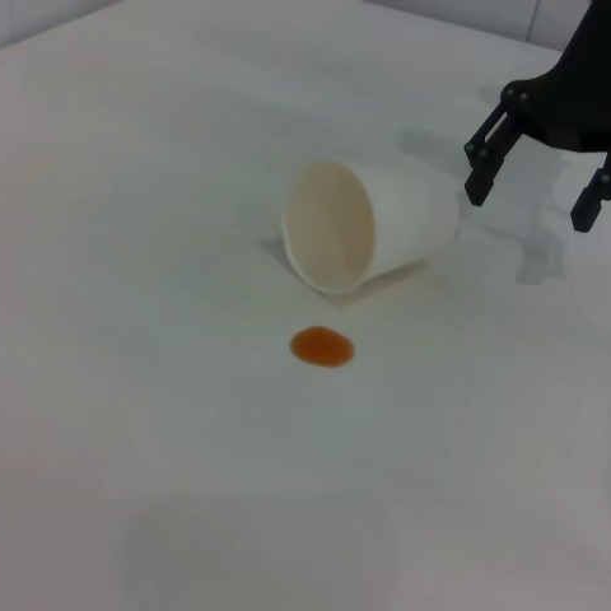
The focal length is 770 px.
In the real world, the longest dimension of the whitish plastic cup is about 94 millimetres.
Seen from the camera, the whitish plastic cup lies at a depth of 409 millimetres.
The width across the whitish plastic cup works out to 59 millimetres.
